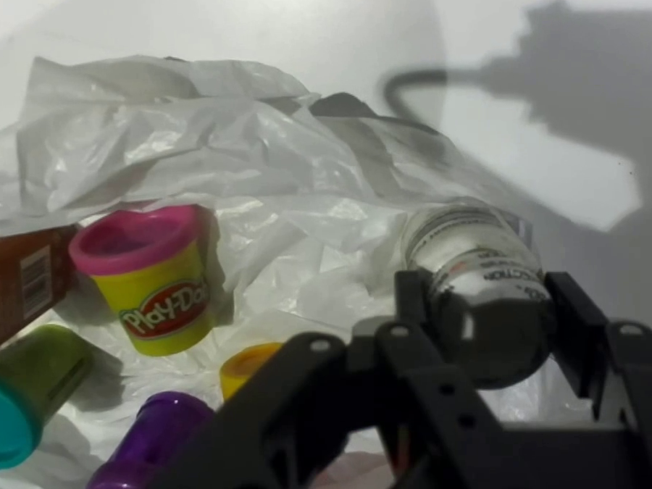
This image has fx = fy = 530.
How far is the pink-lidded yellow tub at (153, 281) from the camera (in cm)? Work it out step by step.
Physical size ≈ 6.3 cm
Edge pixels: (135, 211), (149, 355)
Size in the image = √((149 − 135)² + (355 − 211)²) = 145 px
Depth = focal length × physical size / size in the image = 530 × 6.3 / 145 = 23.0 cm
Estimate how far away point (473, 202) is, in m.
0.194
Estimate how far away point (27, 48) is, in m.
0.226
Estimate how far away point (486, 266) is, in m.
0.156
